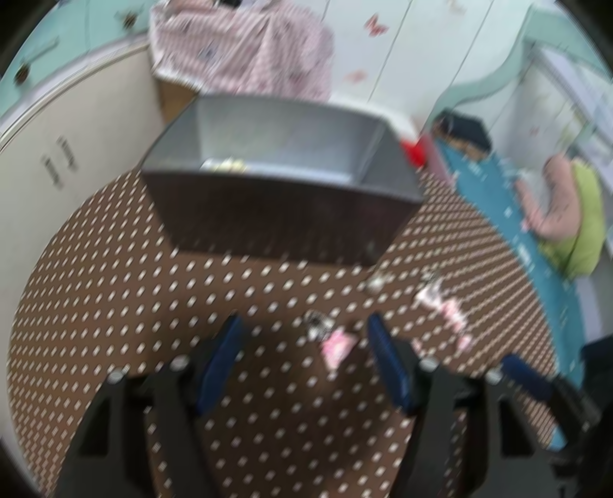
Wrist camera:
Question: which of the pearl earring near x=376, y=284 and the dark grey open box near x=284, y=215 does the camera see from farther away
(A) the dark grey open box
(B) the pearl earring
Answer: B

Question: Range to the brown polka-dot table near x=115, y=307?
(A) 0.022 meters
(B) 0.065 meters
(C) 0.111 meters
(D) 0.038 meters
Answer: C

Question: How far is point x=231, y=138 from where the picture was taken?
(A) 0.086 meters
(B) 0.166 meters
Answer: B

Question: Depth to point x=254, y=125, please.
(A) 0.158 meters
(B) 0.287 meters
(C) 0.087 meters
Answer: A

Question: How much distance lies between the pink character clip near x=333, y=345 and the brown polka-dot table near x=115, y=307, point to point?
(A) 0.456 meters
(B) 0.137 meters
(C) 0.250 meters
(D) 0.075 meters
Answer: B

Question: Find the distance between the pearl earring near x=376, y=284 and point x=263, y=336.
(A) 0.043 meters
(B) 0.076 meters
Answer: B

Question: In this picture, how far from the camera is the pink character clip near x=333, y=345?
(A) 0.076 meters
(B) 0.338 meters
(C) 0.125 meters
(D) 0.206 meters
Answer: C

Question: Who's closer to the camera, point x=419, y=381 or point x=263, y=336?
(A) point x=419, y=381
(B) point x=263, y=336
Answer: A

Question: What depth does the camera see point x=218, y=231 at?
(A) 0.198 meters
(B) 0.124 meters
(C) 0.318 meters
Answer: B

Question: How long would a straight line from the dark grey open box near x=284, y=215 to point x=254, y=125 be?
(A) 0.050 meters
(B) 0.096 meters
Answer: B

